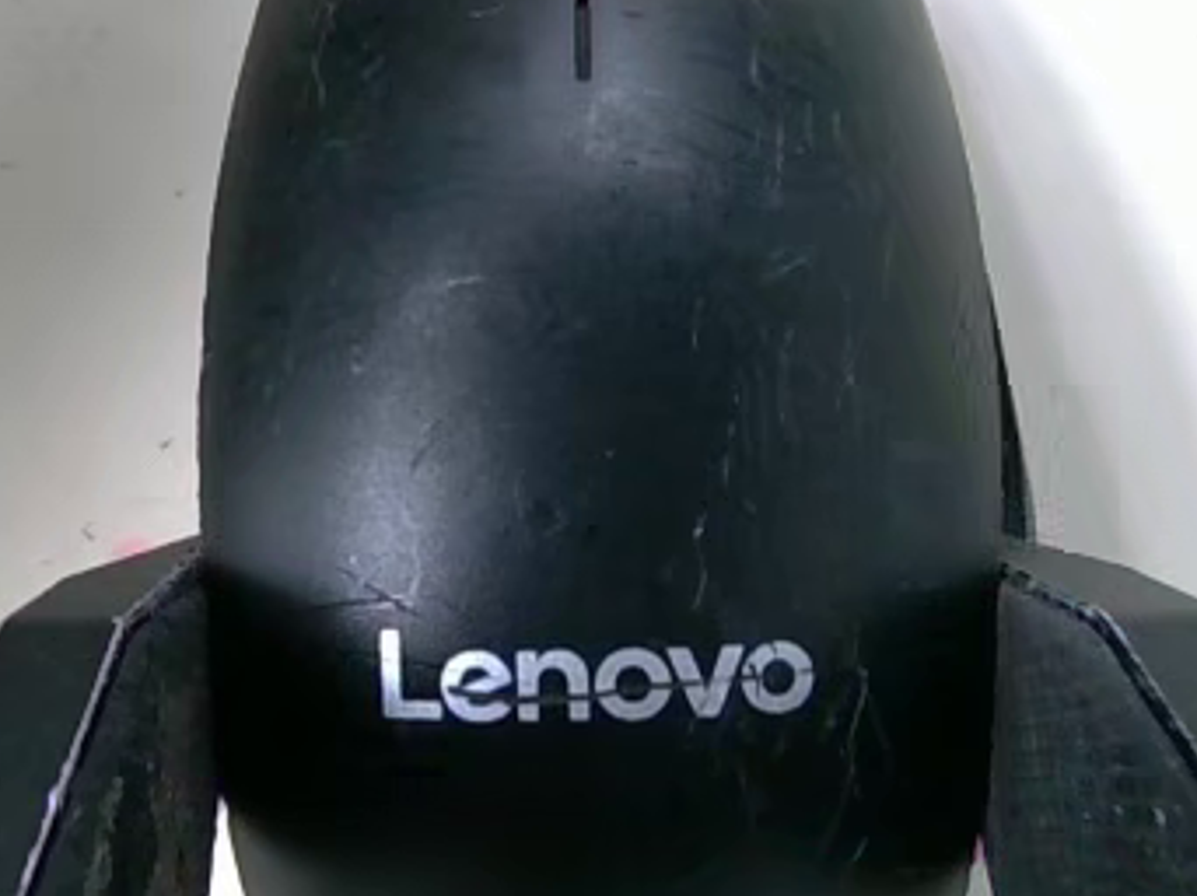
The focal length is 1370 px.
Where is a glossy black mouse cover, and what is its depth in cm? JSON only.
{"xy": [600, 400], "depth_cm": 8.5}
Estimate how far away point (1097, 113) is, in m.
0.152
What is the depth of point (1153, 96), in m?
0.152
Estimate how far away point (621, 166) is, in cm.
9.2
